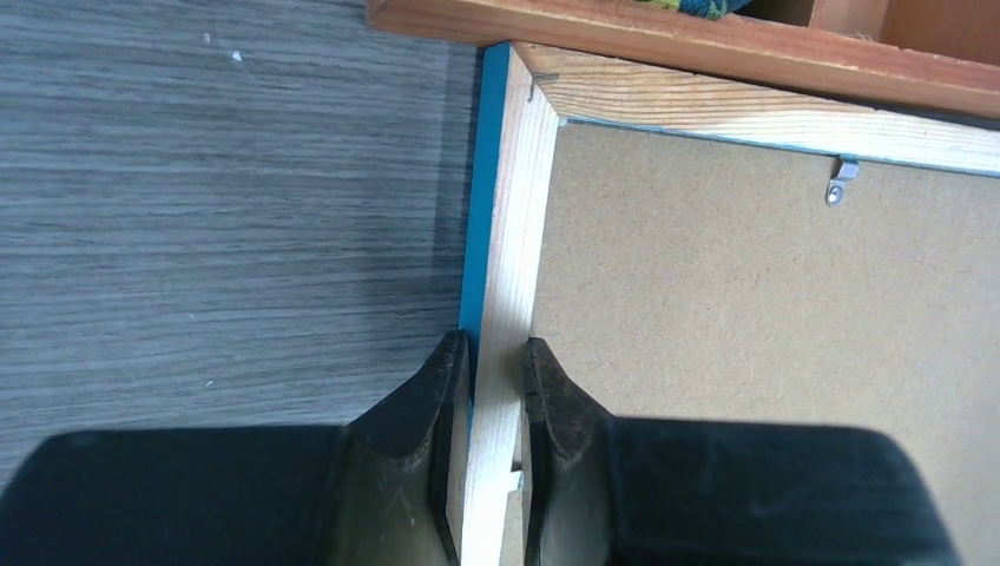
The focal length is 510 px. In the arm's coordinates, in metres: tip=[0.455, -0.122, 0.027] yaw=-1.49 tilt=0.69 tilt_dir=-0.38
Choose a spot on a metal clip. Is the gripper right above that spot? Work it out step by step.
Metal clip: pixel (844, 176)
Where the gripper would land: (491, 347)
Error right in the picture ≈ 0.126 m
Error up in the picture ≈ 0.047 m
Picture right, in the arm's axes = (cos(yaw), sin(yaw)) = (cos(-1.49), sin(-1.49)) = (0.081, -0.997)
Picture up, in the arm's axes = (-sin(yaw), cos(yaw)) = (0.997, 0.081)
Move = error right · picture right + error up · picture up = 0.126 · (0.081, -0.997) + 0.047 · (0.997, 0.081) = (0.057, -0.122) m
New position = tip + move = (0.455, -0.122) + (0.057, -0.122) = (0.512, -0.244) m
Length of the move = √(0.057² + (-0.122)²) = 0.135 m
Lined up (within 0.02 m)? 0.135 ≥ 0.02, so no
